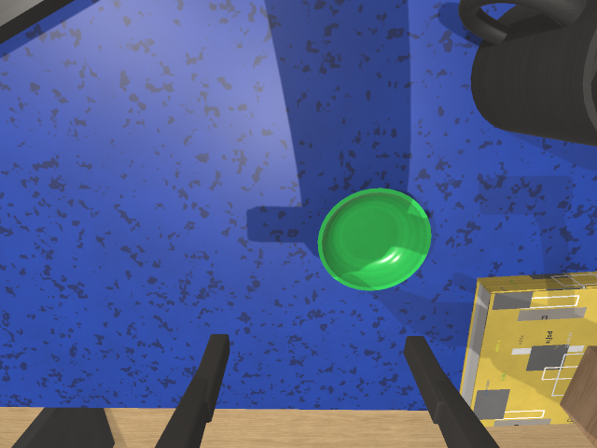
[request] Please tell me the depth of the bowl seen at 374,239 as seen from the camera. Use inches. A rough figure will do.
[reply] 10 in
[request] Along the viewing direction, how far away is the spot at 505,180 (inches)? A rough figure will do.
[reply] 9 in
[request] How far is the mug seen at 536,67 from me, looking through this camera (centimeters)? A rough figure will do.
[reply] 15 cm
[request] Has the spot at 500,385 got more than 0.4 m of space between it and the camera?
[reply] no
